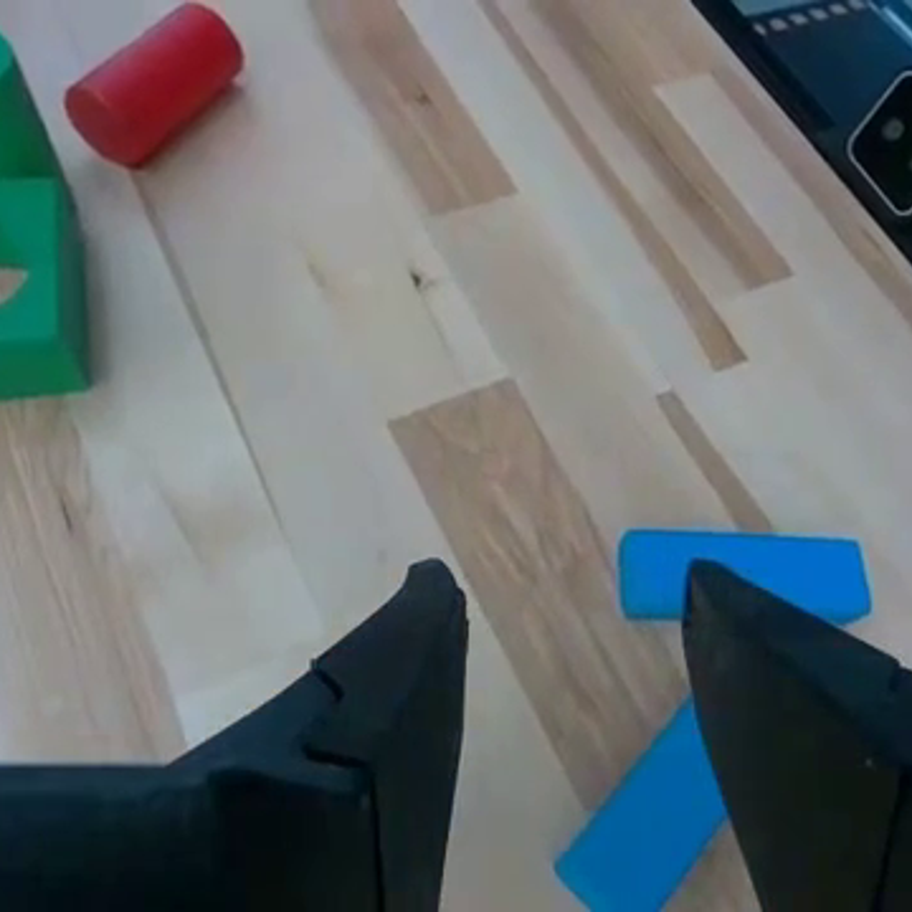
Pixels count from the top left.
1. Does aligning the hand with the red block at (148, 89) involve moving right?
no
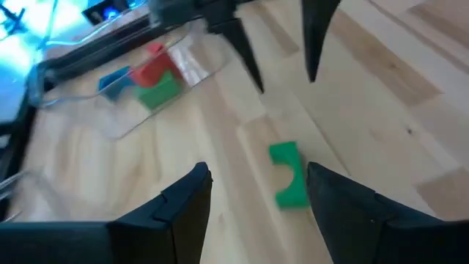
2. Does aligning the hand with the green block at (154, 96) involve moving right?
no
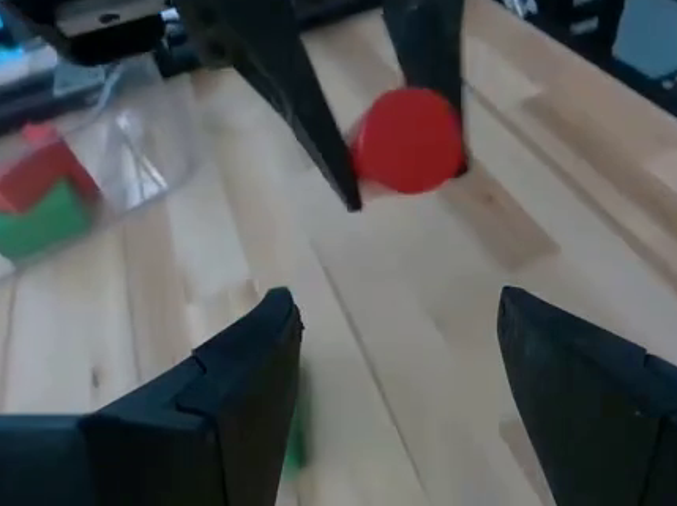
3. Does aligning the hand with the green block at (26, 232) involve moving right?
no
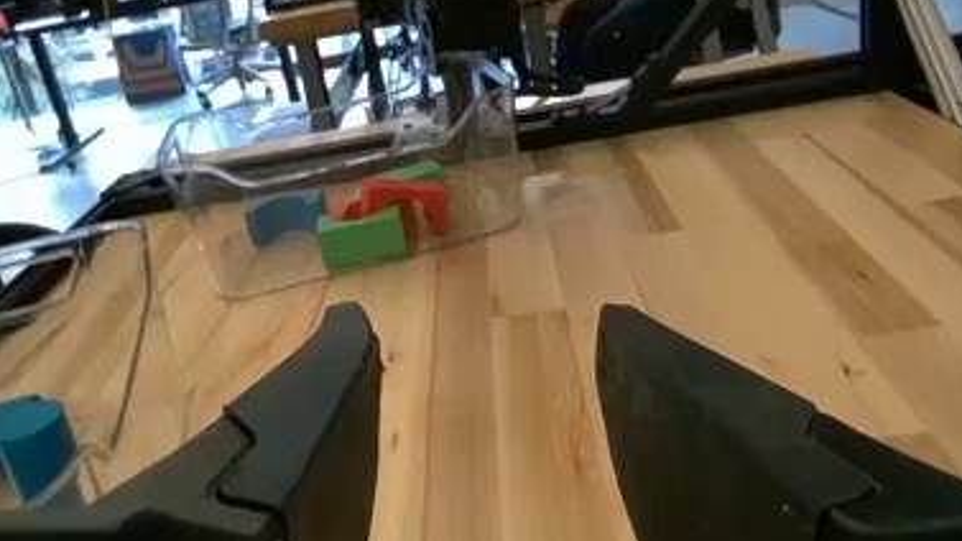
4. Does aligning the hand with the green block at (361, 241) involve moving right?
no
